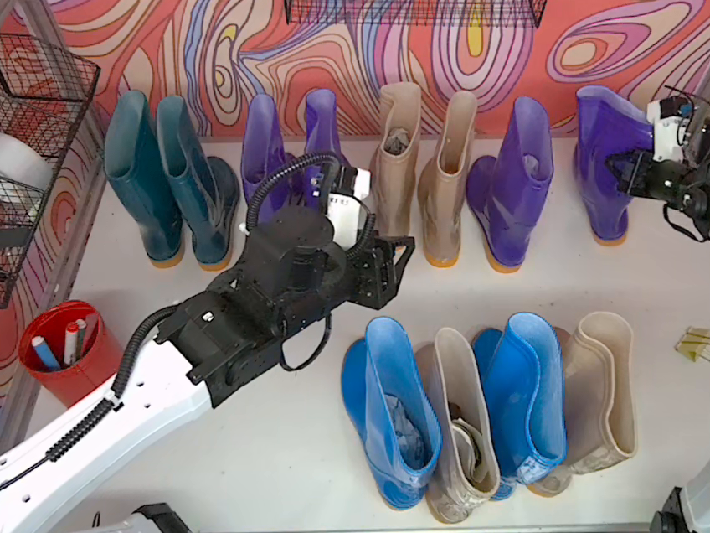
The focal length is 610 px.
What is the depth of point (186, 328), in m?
0.504
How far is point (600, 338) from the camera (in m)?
0.672
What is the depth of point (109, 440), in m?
0.441
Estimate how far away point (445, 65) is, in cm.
114.6
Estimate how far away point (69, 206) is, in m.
1.154
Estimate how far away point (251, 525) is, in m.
0.785
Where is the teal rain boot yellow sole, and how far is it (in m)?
(141, 182), 0.834 m
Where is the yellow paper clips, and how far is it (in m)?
(702, 338), 0.932 m
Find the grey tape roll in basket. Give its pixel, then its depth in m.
(10, 166), 0.745 m
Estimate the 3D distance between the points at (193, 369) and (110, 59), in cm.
81.6
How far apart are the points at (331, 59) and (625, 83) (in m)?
0.566
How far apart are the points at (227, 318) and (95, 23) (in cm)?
75.9
